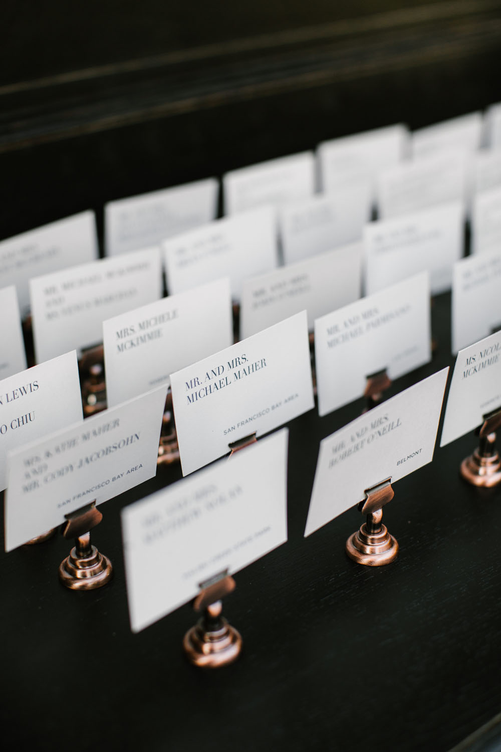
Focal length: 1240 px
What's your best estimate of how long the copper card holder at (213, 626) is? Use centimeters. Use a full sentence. Lengthwise, the copper card holder at (213, 626) comes in at around 4.1 cm.
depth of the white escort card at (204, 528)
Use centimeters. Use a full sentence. The white escort card at (204, 528) appears at a camera distance of 50.5 cm.
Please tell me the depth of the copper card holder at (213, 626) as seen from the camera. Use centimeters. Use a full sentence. From where the picture was taken, the copper card holder at (213, 626) is about 54.2 cm away.
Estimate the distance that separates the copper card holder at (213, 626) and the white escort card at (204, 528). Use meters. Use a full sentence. The estimated distance from the white escort card at (204, 528) to the copper card holder at (213, 626) is 0.061 m.
